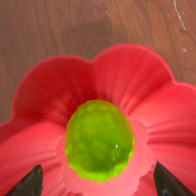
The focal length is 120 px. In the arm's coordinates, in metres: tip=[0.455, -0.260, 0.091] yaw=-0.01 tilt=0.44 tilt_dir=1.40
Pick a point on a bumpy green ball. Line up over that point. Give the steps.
Bumpy green ball: pixel (99, 141)
Where the gripper would land: (97, 164)
Gap right in the picture ~ 0.002 m
Gap up in the picture ~ 0.018 m
Picture right, in the arm's axes = (cos(yaw), sin(yaw)) = (cos(-0.01), sin(-0.01)) = (1.000, -0.010)
Picture up, in the arm's axes = (-sin(yaw), cos(yaw)) = (0.010, 1.000)
Move = gap right * picture right + gap up * picture up = 0.002 * (1.000, -0.010) + 0.018 * (0.010, 1.000) = (0.002, 0.018) m
Goal = tip + move = (0.455, -0.260) + (0.002, 0.018) = (0.457, -0.242) m
Length of the move = sqrt(0.002**2 + 0.018**2) = 0.018 m
Lined up already (within 0.02 m)? 0.018 < 0.02, so yes
